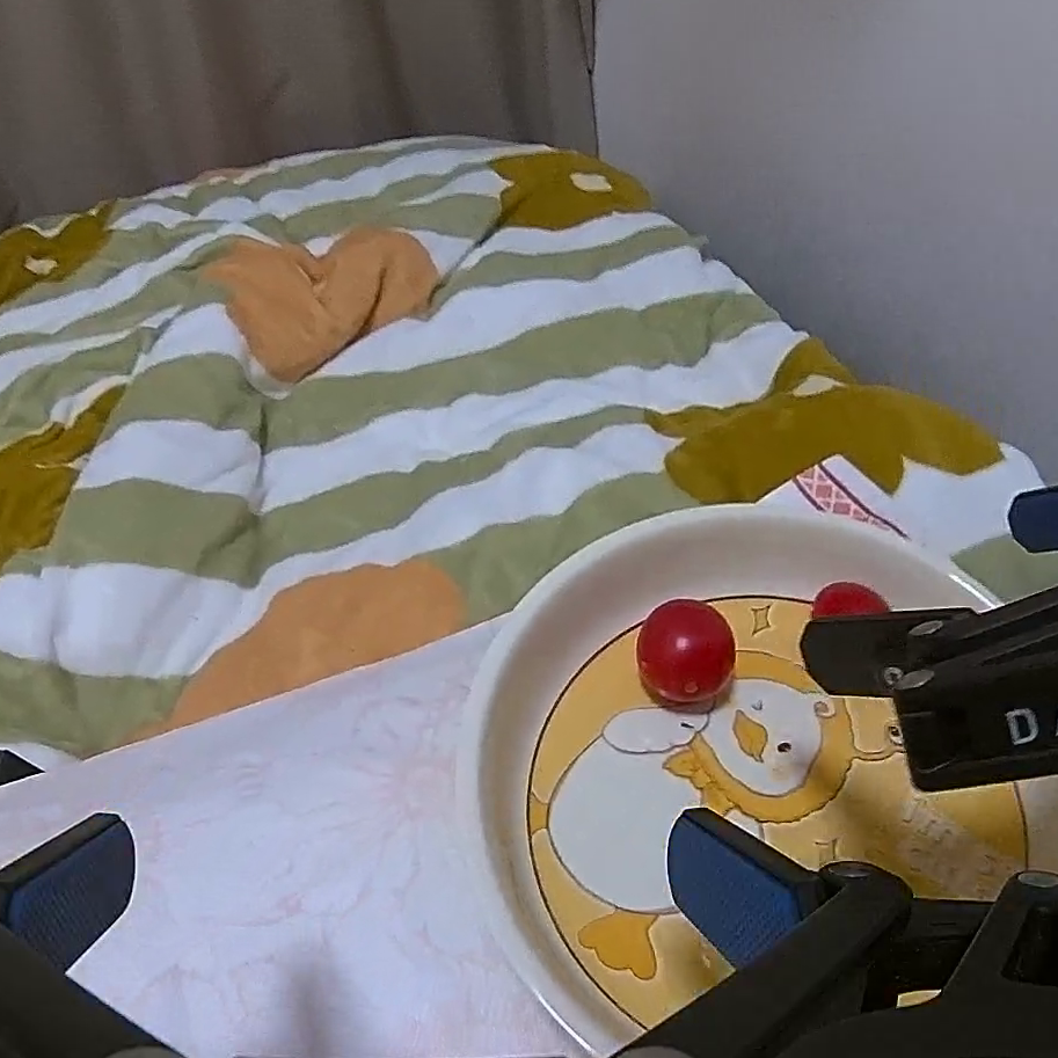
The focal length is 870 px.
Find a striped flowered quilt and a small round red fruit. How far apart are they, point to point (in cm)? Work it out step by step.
Striped flowered quilt: pixel (84, 484), depth ≈ 56.6 cm
Small round red fruit: pixel (688, 647), depth ≈ 24.9 cm
Difference across the image ≈ 32.2 cm
Depth difference = 56.6 - 24.9 = 31.7 cm
Total distance = √(difference across the image² + depth difference²) = √(32.2² + 31.7²) = 45.2 cm
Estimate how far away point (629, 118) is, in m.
1.02
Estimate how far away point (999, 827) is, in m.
0.22
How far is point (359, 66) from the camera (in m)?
1.09
